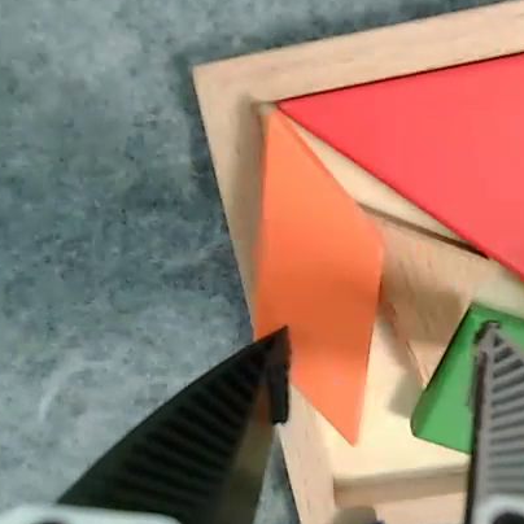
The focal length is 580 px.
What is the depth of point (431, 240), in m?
0.13
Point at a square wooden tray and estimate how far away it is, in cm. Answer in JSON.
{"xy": [400, 480], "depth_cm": 15.3}
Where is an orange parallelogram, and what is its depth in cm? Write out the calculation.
Location: (319, 247)
Opposite edges: (255, 273), (378, 281)
Apparent size = sqrt((378 - 255)**2 + (281 - 273)**2) = 123 px
True size ~ 2.6 cm
Distance = focal length * true size / apparent size = 580 * 2.6 / 123 = 12.3 cm
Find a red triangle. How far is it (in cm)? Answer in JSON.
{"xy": [515, 149], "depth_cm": 12.1}
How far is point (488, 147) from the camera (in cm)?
12.1
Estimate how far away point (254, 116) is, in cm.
12.1
